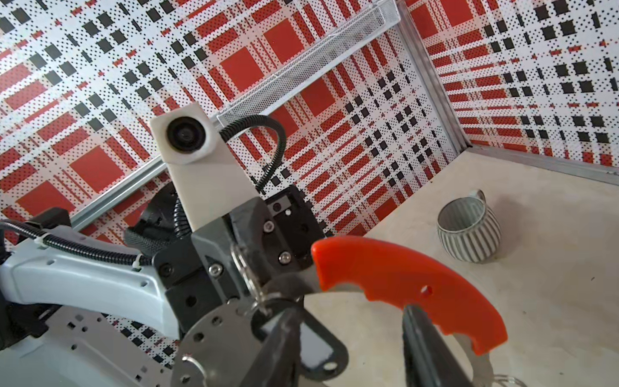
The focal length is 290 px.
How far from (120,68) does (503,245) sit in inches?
31.73

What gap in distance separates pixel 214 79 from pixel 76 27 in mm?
253

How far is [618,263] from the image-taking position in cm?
32.6

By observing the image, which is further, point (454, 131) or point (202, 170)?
point (454, 131)

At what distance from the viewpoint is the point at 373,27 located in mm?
608

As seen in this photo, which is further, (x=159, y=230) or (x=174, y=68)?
(x=174, y=68)

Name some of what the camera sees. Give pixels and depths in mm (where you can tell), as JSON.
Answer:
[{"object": "white label", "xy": [317, 350]}, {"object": "red curved bar", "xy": [406, 279], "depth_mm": 130}, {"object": "flat grey crescent plate", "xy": [210, 342]}]

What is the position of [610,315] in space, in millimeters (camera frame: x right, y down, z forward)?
(353, 135, 299)

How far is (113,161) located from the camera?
67.7 cm

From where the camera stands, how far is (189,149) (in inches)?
7.54

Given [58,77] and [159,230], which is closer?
[159,230]

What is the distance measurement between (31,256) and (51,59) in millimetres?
476

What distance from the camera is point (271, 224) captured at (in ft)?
0.622

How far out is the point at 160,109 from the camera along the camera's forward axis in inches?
26.12

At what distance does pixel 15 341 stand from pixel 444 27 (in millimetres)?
814

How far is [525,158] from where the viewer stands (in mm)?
584

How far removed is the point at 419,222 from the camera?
0.645 metres

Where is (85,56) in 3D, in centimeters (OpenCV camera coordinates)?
(-43.8, -25.9, 61.7)
